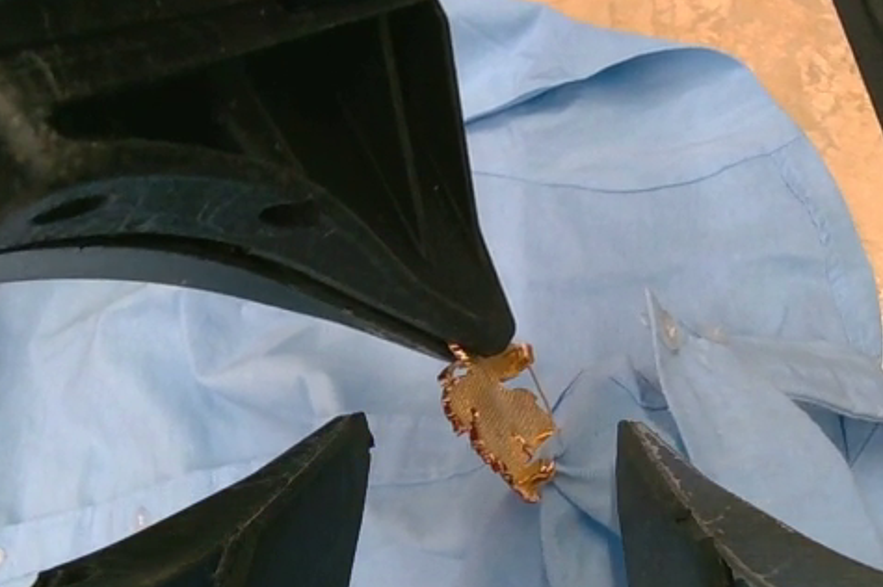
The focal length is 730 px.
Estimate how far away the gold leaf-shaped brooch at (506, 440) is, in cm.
16.3
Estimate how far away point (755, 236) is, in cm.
33.5
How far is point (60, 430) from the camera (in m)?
0.403
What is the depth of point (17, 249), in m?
0.094
